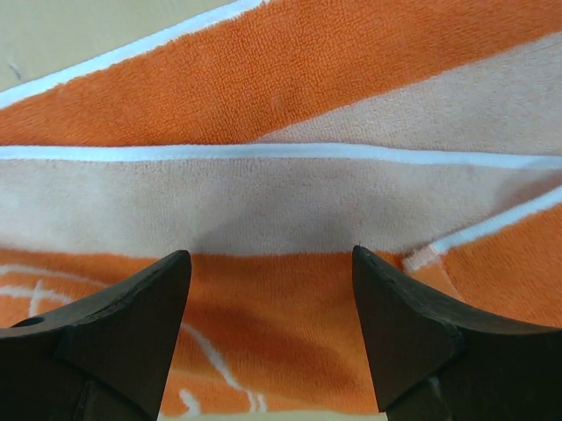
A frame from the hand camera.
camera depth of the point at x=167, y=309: 0.119m
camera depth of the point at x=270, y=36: 0.133m
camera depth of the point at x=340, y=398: 0.175m
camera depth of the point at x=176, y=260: 0.130m
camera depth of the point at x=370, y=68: 0.135m
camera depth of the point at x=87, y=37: 0.137m
